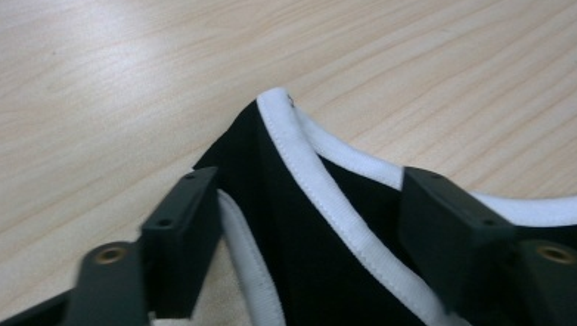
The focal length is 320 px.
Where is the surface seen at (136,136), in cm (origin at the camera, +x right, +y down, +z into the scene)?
(-6.3, -1.1, 13.1)

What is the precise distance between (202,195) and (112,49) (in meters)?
0.119

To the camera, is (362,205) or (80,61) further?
(80,61)

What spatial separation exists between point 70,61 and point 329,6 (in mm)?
135

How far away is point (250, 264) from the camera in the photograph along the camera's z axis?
0.087m

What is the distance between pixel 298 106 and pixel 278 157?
4.4 cm

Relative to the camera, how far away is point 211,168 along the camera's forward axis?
95 mm

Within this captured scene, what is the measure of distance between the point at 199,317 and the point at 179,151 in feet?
0.224

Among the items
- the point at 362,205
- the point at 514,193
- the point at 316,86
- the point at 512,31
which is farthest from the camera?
the point at 512,31

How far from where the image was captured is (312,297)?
3.28 inches

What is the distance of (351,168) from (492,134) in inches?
2.87

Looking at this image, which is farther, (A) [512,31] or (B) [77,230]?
(A) [512,31]

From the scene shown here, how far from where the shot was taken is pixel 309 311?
8.2cm

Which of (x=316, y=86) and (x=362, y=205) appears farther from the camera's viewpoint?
(x=316, y=86)

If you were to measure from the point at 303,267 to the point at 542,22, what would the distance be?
18.7 cm

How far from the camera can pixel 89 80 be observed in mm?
146

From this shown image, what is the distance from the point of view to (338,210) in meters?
0.094

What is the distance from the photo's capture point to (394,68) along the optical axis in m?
0.153

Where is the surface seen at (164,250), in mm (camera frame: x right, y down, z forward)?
(-26, 18, 67)

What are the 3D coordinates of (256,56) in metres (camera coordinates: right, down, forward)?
(-0.016, -0.051, 0.156)

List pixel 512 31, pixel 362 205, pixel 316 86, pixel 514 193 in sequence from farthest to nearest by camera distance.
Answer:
1. pixel 512 31
2. pixel 316 86
3. pixel 514 193
4. pixel 362 205

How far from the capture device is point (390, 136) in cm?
13.4

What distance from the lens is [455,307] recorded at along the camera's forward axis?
0.234 ft
